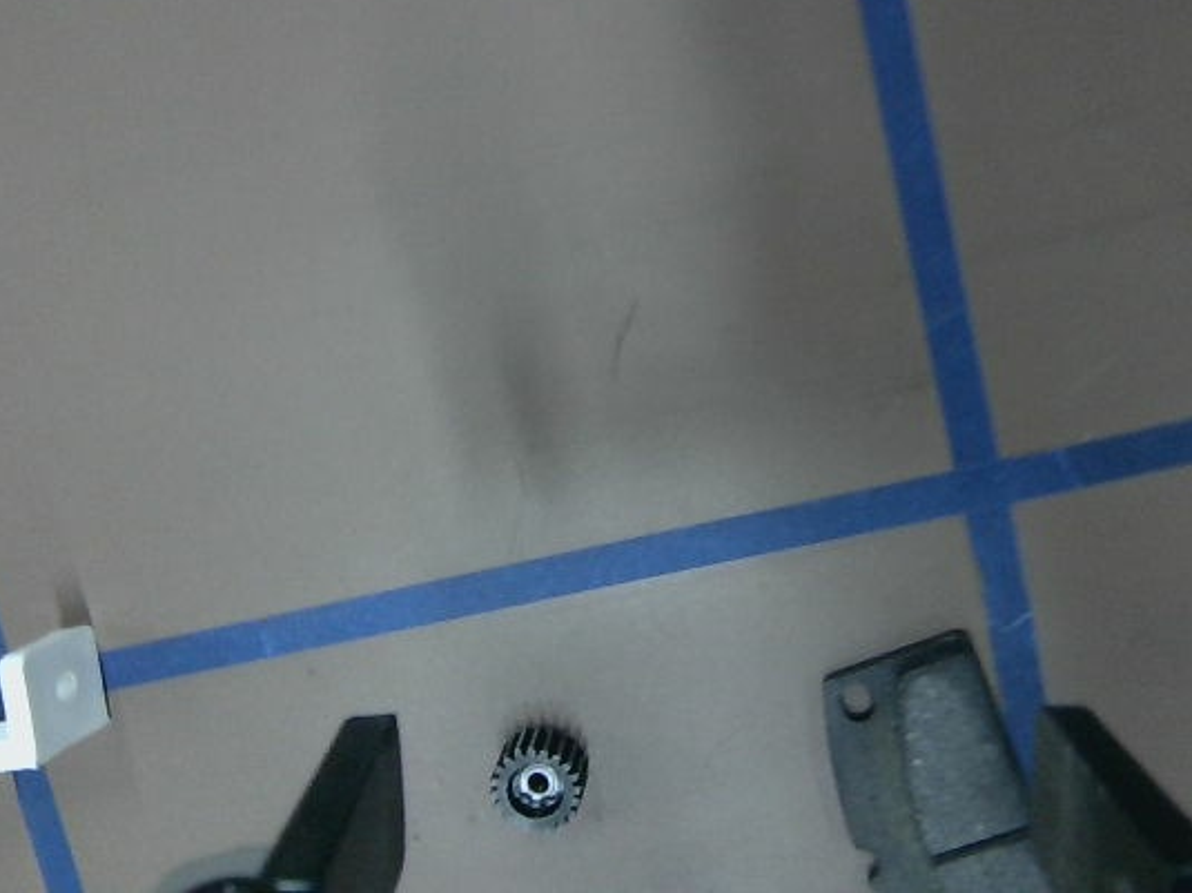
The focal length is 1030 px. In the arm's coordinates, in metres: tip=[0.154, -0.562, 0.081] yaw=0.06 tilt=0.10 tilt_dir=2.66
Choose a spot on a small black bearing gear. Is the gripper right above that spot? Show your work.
Small black bearing gear: at (542, 769)
Where the gripper would land: (714, 590)
Error right in the image ≈ -0.041 m
Error up in the image ≈ -0.042 m
Image right, in the arm's axes = (cos(yaw), sin(yaw)) = (cos(0.06), sin(0.06)) = (0.998, 0.060)
Image up, in the arm's axes = (-sin(yaw), cos(yaw)) = (-0.060, 0.998)
Move = error right × image right + error up × image up = -0.041 × (0.998, 0.060) + (-0.042) × (-0.060, 0.998) = (-0.038, -0.044) m
Target = tip + move = (0.154, -0.562) + (-0.038, -0.044) = (0.116, -0.606) m
Distance to move = √((-0.038)² + (-0.044)²) = 0.058 m
Lined up (within 0.02 m)? 0.058 ≥ 0.02, so no
